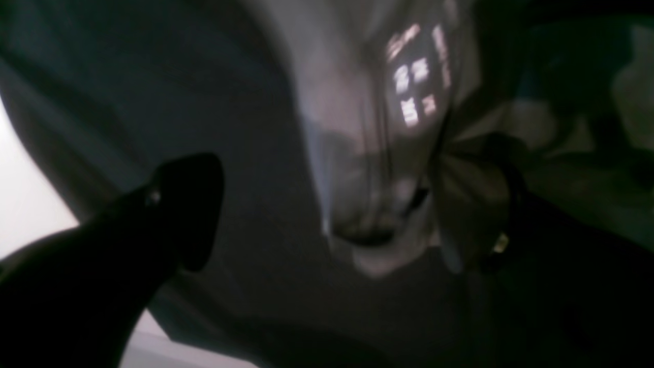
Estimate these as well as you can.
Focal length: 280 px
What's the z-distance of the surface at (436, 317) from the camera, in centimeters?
about 24.0 cm
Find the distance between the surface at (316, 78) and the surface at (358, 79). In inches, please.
about 1.2 in
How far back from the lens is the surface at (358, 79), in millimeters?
about 154 mm
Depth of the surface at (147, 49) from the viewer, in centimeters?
about 20.2 cm
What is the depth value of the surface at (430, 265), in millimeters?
about 212 mm
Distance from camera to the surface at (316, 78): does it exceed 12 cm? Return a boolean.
true
